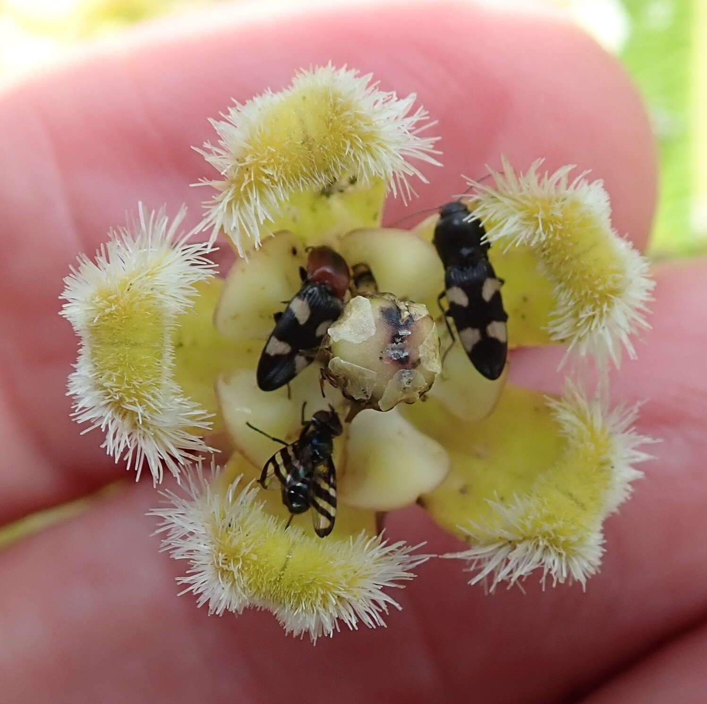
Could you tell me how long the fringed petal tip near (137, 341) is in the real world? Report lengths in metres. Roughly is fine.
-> 0.01 metres
